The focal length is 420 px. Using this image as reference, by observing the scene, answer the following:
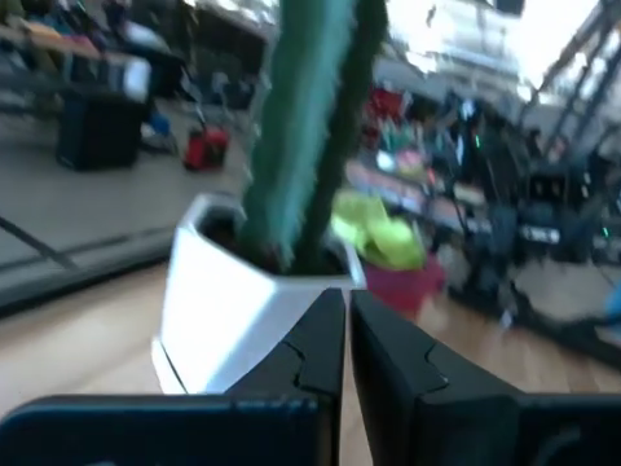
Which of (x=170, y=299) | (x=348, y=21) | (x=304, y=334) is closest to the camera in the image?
(x=304, y=334)

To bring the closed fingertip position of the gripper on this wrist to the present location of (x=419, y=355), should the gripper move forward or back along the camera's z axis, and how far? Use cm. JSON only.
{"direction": "back", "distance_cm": 4.0}

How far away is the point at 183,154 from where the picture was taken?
4.14 meters

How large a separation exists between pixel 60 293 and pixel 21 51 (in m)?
3.44

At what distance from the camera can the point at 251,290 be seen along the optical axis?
0.844 ft

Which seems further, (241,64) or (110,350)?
(241,64)

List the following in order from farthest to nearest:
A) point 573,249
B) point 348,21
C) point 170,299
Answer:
1. point 573,249
2. point 170,299
3. point 348,21

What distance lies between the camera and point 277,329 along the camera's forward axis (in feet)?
0.90

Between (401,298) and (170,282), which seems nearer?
(170,282)

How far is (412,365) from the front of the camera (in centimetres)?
6.6

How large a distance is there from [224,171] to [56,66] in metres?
1.65

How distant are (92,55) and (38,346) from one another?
10.965 ft

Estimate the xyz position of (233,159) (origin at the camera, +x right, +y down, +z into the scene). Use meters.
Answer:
(-0.821, -0.779, 4.486)

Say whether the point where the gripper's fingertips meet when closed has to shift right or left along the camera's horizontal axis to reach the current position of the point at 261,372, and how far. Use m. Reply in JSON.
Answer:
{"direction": "left", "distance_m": 0.018}

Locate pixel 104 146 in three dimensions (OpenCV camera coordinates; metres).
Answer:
(-1.532, -0.638, 3.111)

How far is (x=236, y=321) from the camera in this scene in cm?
26.8

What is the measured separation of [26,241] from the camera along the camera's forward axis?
2.03m

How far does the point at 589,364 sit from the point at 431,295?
24.8 cm

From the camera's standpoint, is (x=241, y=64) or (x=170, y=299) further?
(x=241, y=64)

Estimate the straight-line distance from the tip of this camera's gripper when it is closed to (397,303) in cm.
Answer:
50.4

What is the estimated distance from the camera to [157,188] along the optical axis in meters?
3.27

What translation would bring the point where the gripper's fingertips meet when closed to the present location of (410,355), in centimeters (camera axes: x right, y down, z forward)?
(0.6, 0.0, -4.0)

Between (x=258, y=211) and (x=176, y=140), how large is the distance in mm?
4168

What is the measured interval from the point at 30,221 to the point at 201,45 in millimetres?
2484

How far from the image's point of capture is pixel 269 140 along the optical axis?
266mm

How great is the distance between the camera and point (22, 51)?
2979mm

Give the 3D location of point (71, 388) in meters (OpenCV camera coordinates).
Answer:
(-0.171, 0.112, 0.299)
